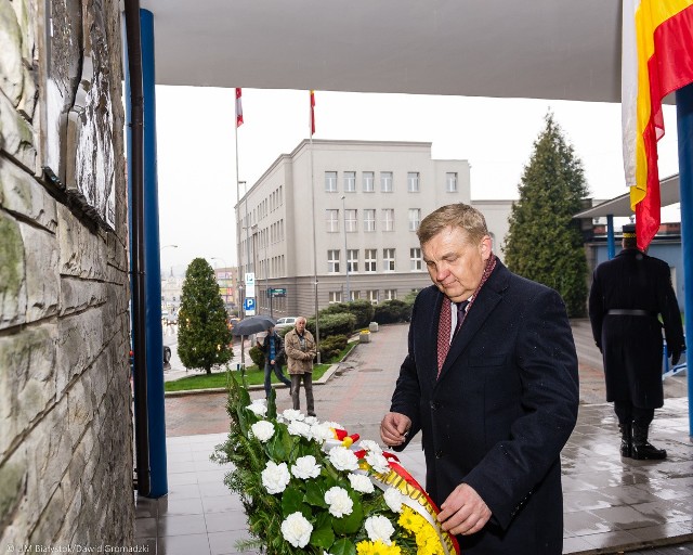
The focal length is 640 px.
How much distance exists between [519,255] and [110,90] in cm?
3281

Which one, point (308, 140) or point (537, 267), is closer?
point (537, 267)

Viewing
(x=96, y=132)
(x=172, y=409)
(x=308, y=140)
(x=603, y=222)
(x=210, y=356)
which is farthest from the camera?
(x=308, y=140)

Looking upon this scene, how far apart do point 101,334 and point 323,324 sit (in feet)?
75.9

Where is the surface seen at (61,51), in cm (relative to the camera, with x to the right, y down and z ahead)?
(-58, -46, 129)

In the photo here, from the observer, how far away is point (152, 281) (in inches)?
216

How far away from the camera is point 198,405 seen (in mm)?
12797

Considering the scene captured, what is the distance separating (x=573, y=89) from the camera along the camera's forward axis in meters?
7.82

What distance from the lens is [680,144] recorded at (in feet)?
23.4

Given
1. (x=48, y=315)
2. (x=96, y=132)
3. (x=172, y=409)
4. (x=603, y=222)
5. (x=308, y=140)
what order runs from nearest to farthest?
(x=48, y=315) → (x=96, y=132) → (x=172, y=409) → (x=603, y=222) → (x=308, y=140)

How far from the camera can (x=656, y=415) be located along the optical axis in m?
8.38

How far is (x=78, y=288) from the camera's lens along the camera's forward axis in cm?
158

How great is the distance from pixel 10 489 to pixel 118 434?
2014 mm

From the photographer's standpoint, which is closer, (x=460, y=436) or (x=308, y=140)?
(x=460, y=436)

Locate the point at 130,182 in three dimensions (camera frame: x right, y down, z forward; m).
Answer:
(-1.81, -0.80, 5.38)

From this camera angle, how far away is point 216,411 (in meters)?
12.1

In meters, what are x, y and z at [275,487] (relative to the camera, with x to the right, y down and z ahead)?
(-0.19, 0.56, 1.72)

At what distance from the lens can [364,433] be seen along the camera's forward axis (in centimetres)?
834

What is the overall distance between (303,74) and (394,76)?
1.02m

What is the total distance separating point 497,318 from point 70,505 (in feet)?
4.97

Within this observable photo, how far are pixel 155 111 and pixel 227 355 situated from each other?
13462mm

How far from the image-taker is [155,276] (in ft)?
18.2

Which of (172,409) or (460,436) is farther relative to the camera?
(172,409)
